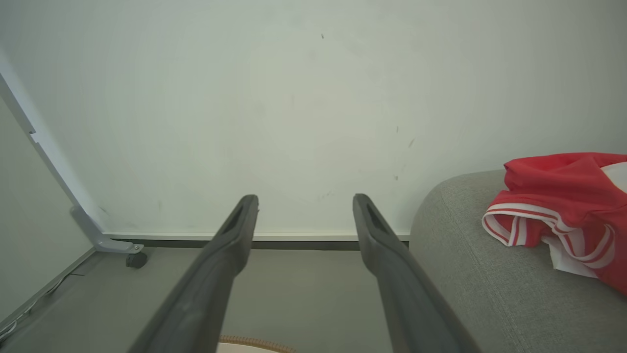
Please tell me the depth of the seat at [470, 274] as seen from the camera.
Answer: about 12 in
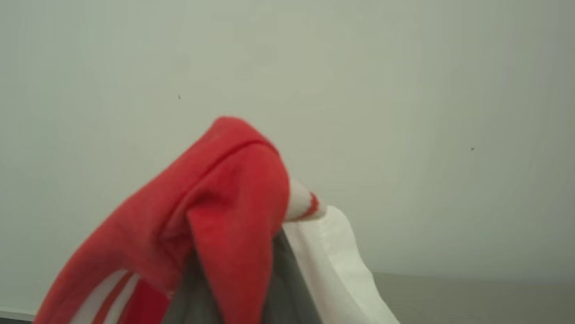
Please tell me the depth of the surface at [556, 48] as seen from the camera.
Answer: about 24 in
